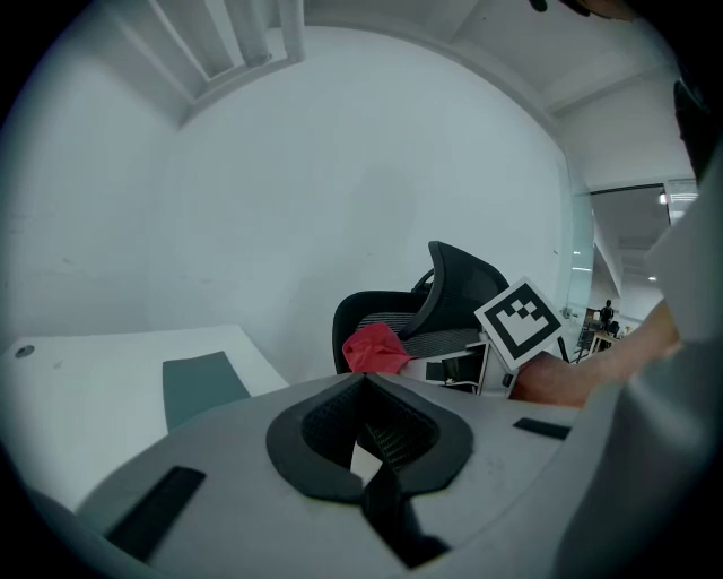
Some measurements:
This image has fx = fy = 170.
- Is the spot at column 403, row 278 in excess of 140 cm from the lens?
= no
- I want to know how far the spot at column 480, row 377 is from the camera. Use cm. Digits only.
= 12.2
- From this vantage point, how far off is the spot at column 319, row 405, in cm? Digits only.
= 6.6
